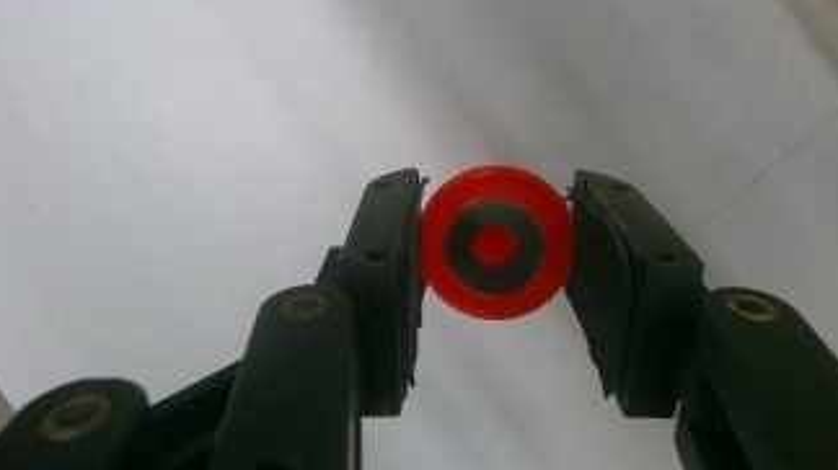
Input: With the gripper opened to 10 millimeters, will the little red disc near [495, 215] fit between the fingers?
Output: No.
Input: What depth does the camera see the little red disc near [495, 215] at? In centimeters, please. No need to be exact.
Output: 9
